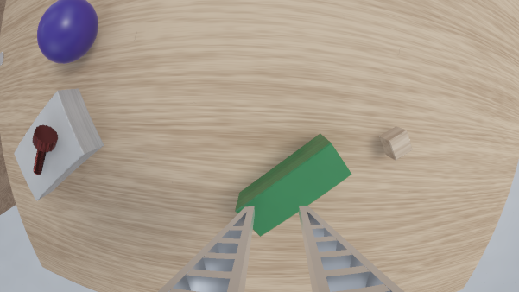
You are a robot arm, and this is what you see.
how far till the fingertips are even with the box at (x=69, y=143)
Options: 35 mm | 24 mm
35 mm

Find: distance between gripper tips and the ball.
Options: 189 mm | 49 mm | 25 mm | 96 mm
189 mm

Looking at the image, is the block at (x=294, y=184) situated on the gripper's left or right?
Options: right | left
right

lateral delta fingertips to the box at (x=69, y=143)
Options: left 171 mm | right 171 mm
left 171 mm

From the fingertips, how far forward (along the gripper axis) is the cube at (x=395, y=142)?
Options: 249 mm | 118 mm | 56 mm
56 mm

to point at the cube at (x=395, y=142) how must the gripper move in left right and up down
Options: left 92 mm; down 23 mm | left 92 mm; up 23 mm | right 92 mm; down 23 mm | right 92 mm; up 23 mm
right 92 mm; up 23 mm

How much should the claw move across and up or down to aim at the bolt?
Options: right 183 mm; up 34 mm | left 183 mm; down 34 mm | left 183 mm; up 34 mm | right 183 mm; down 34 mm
left 183 mm; up 34 mm

